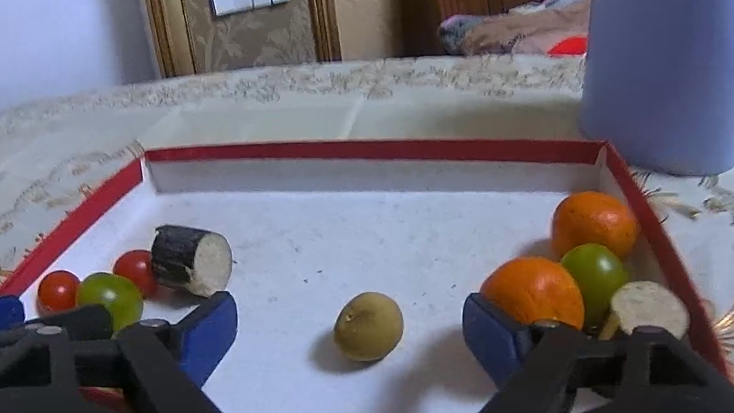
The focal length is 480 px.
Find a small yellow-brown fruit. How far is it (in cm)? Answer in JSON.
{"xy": [368, 327], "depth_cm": 17.9}
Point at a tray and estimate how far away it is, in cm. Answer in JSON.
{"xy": [322, 224], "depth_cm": 28.0}
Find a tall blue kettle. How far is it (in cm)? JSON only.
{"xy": [675, 69], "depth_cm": 26.5}
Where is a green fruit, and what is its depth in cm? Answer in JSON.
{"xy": [597, 270], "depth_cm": 17.3}
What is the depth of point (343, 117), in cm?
43.4
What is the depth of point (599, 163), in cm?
26.4
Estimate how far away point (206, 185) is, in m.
0.325
